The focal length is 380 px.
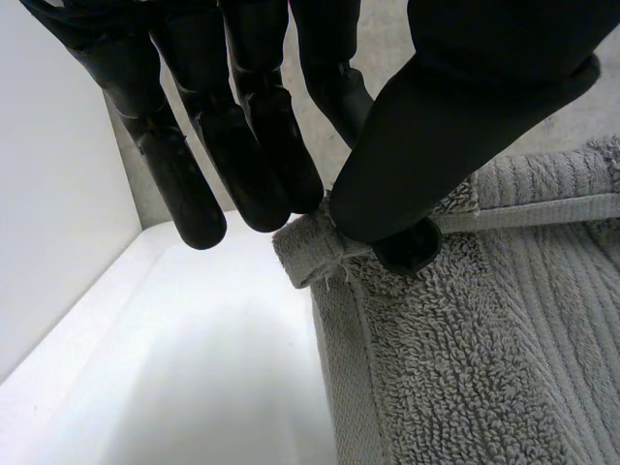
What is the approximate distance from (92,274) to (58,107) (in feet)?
0.688

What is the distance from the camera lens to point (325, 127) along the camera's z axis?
66.7 cm

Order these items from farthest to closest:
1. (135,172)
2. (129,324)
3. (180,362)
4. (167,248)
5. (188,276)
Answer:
1. (135,172)
2. (167,248)
3. (188,276)
4. (129,324)
5. (180,362)

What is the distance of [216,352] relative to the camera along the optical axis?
27.9cm

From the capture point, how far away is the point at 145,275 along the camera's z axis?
0.444 meters

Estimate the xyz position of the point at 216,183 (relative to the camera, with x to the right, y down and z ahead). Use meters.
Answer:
(-0.166, -0.092, 0.668)

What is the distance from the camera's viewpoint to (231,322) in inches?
12.36

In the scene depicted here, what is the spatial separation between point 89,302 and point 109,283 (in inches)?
1.72

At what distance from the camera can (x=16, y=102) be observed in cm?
38.6

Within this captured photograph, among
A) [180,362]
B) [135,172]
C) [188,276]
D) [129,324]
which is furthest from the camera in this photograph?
[135,172]

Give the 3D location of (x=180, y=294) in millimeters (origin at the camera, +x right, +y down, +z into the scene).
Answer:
(-129, 59, 377)

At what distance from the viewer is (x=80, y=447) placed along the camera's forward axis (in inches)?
8.56

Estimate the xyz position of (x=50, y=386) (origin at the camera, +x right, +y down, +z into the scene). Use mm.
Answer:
(-191, 111, 277)

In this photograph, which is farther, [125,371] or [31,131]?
[31,131]

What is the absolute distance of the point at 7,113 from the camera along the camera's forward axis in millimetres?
371

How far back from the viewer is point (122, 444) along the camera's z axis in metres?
0.213

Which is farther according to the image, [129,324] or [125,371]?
[129,324]

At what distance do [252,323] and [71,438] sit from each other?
136 mm

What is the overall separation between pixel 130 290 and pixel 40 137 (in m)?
0.196

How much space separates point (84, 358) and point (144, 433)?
0.119 m

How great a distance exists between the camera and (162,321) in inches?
13.22

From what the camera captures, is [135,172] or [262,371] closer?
[262,371]

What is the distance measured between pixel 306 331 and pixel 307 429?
8.9 cm
